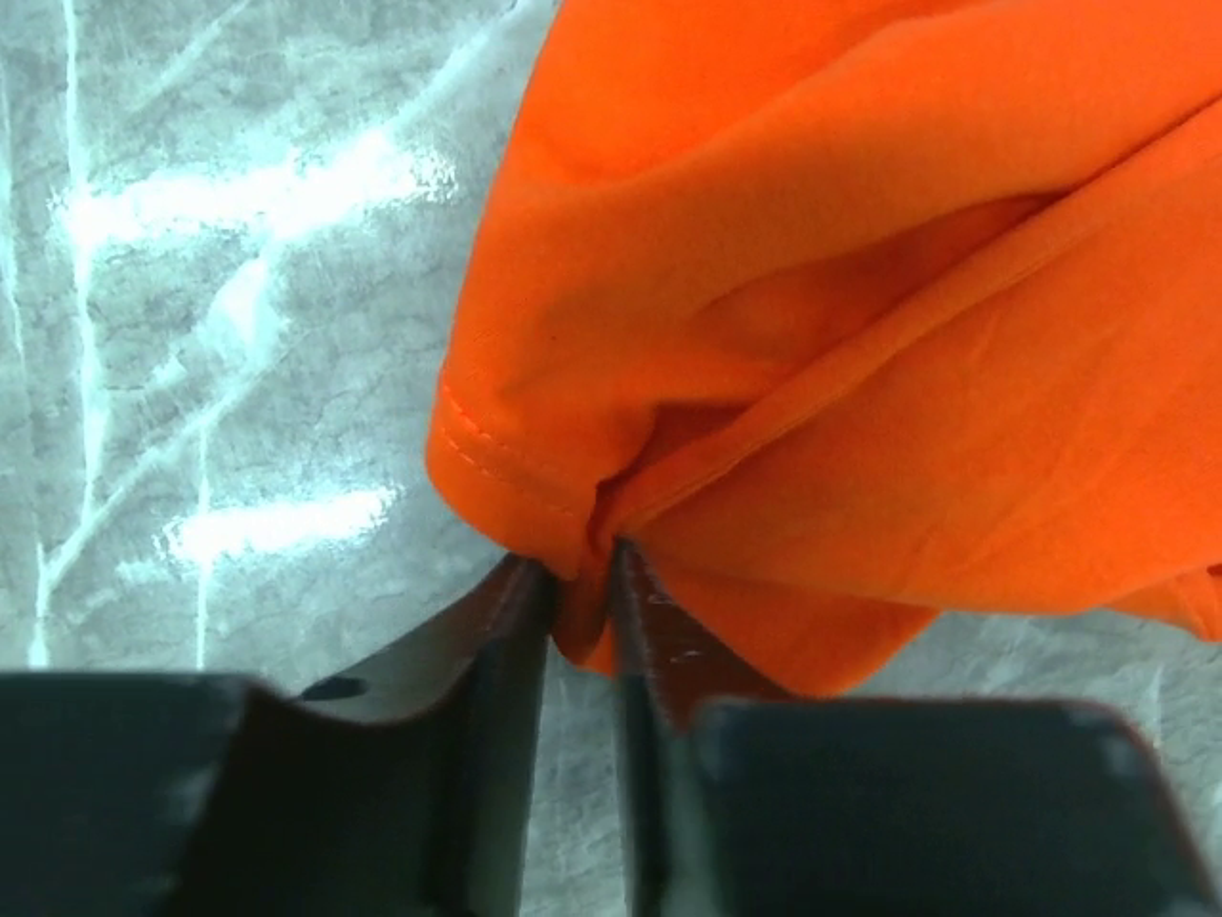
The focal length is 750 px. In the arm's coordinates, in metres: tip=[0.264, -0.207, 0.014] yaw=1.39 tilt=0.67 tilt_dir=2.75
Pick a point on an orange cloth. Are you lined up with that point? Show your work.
Orange cloth: at (837, 319)
Spot straight below the gripper: (578, 552)
Gap right in the image ~ 0.042 m
Gap up in the image ~ 0.046 m
Image right, in the arm's axes = (cos(yaw), sin(yaw)) = (cos(1.39), sin(1.39)) = (0.180, 0.984)
Image up, in the arm's axes = (-sin(yaw), cos(yaw)) = (-0.984, 0.180)
Move = gap right * image right + gap up * image up = 0.042 * (0.180, 0.984) + 0.046 * (-0.984, 0.180) = (-0.038, 0.050) m
Goal = tip + move = (0.264, -0.207) + (-0.038, 0.050) = (0.226, -0.157) m
Length of the move = sqrt((-0.038)**2 + 0.050**2) = 0.063 m
Lined up (within 0.02 m)? 0.063 >= 0.02, so no
